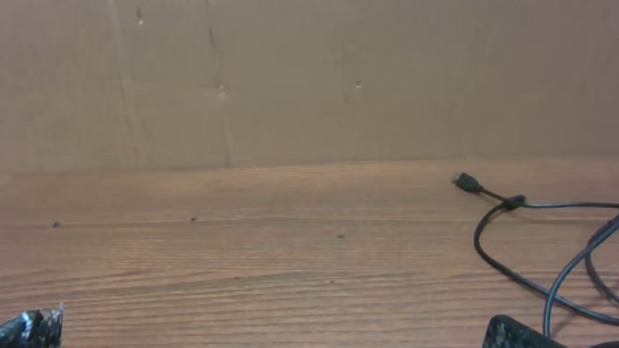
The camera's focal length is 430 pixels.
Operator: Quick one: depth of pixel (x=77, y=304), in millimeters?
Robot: Around 382 millimeters.
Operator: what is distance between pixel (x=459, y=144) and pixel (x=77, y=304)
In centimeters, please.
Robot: 51.4 centimeters
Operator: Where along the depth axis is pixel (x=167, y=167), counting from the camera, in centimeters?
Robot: Somewhere near 66.5 centimeters.
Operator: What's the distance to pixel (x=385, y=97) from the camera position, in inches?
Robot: Around 23.7 inches.
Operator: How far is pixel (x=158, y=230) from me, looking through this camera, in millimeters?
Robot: Maybe 495 millimeters.
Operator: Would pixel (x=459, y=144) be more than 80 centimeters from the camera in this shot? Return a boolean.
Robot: false
